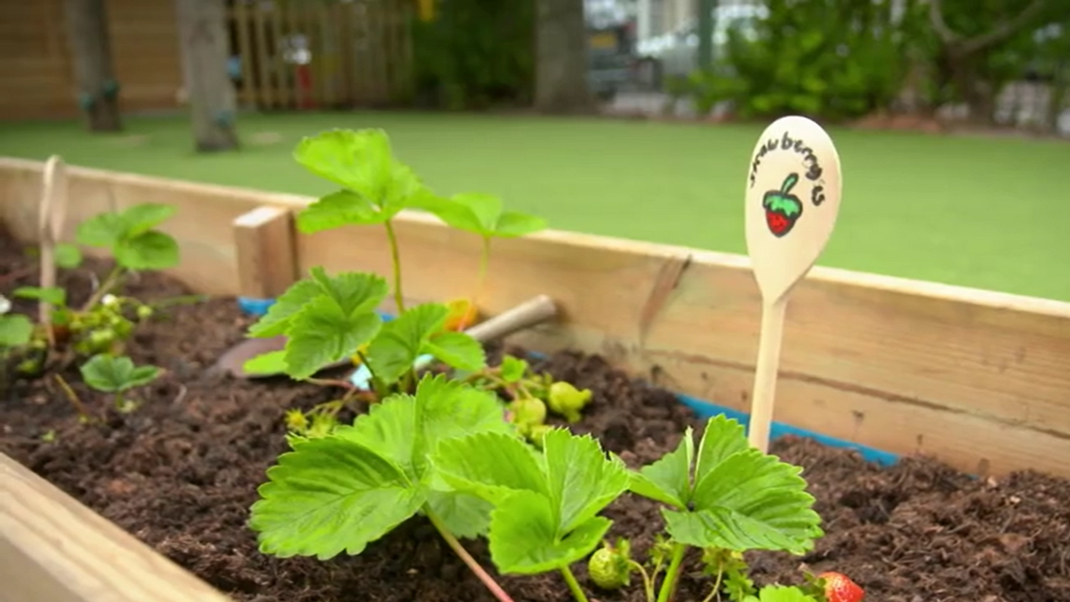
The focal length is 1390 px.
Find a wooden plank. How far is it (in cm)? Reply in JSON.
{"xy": [264, 252], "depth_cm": 134.5}
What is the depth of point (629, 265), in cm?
109.4
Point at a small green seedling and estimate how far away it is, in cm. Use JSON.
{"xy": [356, 295], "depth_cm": 92.2}
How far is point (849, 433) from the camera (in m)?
0.99
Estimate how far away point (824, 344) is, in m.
0.99
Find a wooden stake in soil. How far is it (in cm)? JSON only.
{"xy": [784, 235], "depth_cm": 82.1}
